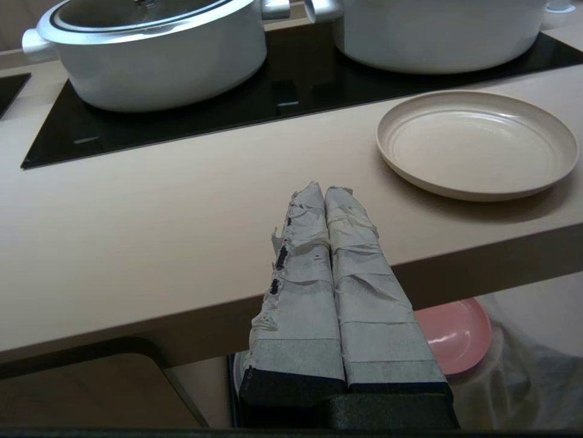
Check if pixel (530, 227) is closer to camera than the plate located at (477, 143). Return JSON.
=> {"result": true}
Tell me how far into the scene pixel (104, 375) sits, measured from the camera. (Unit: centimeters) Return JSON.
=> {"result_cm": 34.6}
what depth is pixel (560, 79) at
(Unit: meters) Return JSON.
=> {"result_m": 0.520}
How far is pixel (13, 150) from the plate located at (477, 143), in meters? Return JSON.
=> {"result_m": 0.595}
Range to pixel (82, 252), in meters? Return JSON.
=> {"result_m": 0.378}
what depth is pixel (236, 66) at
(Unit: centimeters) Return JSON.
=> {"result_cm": 53.5}
